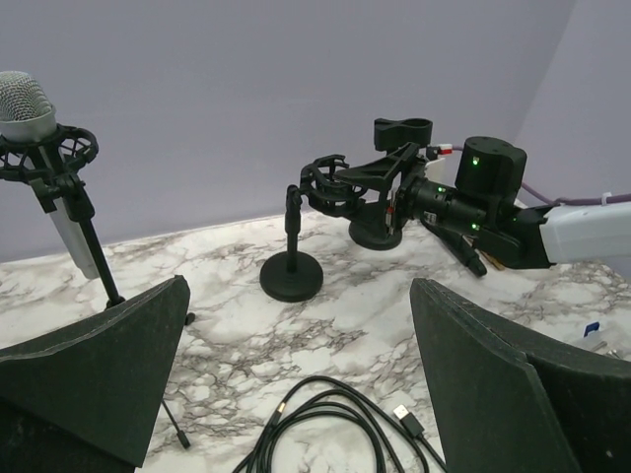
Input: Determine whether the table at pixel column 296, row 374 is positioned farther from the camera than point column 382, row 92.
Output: No
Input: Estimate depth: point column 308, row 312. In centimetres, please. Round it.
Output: Close to 62 cm.
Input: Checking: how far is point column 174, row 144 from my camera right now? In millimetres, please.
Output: Maybe 656 mm.
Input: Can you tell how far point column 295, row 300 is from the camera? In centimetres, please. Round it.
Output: Point column 295, row 300 sits about 64 cm away.
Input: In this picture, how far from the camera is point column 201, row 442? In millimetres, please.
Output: Depth: 457 mm.
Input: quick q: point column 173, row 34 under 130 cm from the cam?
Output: Yes
